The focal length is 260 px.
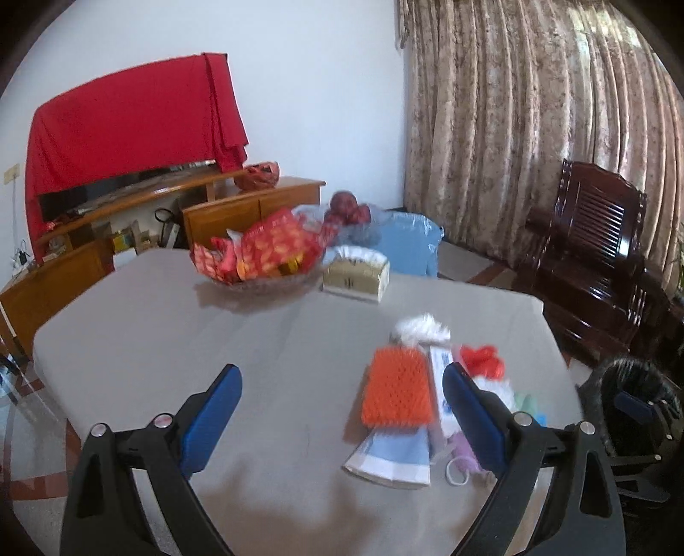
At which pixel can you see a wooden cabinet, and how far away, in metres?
(252, 205), 1.231 metres

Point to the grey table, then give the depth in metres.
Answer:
[149,333], 0.399 metres

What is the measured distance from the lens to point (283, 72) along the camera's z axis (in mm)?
1290

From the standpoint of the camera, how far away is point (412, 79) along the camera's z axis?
6.047 ft

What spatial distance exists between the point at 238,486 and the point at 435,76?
2763 millimetres

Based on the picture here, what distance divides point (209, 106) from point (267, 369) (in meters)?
1.28

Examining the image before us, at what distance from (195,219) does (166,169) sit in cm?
34.8

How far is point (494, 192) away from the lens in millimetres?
1724

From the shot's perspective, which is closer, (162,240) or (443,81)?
(162,240)

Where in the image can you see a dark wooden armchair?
(594, 247)

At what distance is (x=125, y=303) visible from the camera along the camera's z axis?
48.2 centimetres

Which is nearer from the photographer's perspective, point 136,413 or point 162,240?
point 136,413

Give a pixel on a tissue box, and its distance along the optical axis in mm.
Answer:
(356,278), 489 mm

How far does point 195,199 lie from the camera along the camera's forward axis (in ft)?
4.05

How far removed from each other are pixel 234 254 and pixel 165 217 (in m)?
1.19

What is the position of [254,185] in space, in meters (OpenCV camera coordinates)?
(-0.474, -0.565, 1.267)

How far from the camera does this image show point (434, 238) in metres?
1.02

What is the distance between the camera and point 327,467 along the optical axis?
23.3 centimetres

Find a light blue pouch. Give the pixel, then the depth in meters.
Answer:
[391,455], 0.214 meters

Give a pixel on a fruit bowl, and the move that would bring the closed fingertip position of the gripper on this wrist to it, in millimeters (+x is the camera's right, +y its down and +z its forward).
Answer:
(348,210), offset (16, -258, 569)

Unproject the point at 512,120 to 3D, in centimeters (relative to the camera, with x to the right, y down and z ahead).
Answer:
(127.7, -128.2, 134.8)

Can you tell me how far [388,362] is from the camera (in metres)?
0.31

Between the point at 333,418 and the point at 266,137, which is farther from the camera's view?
the point at 266,137
